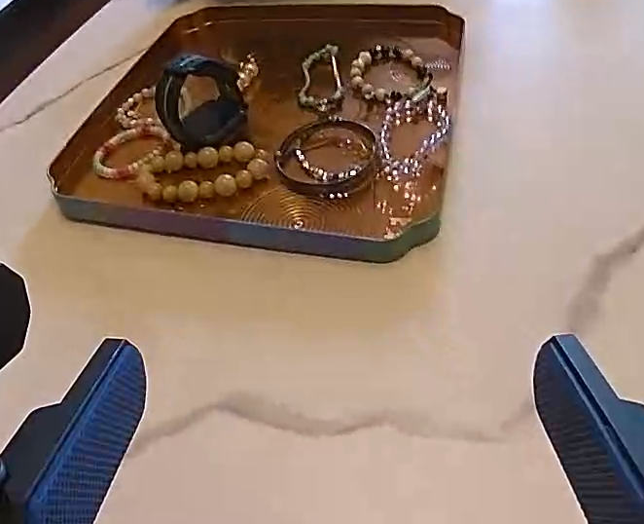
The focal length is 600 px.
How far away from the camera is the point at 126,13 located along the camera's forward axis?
0.555 metres

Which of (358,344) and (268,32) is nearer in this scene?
(358,344)

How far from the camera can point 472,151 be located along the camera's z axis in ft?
1.171

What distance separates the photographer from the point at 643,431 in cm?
8.2

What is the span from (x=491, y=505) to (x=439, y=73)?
302 mm

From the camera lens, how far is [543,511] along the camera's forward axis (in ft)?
0.710

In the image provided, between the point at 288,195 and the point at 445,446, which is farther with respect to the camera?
the point at 288,195

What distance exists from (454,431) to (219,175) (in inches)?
7.87

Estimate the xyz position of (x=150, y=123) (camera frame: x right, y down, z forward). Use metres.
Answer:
(-0.123, -0.096, 0.405)

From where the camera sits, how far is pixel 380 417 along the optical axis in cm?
25.5

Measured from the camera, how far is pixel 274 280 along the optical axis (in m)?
0.311

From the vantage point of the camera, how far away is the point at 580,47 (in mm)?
422

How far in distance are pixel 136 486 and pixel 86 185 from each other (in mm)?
214

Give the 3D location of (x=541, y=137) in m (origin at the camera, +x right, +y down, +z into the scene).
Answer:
(0.140, -0.077, 0.358)

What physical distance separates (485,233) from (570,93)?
152 millimetres

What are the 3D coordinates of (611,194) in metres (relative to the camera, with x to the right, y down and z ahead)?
(0.169, -0.036, 0.320)

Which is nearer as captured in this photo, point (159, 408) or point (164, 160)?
point (159, 408)

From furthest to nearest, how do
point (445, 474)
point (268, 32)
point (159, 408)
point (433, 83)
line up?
point (268, 32) → point (433, 83) → point (159, 408) → point (445, 474)

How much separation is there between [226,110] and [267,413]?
0.698ft

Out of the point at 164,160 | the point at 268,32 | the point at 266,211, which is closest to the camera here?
the point at 266,211

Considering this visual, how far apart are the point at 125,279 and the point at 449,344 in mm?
178

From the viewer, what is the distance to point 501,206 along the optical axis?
0.325m

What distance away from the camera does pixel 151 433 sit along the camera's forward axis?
0.261 meters
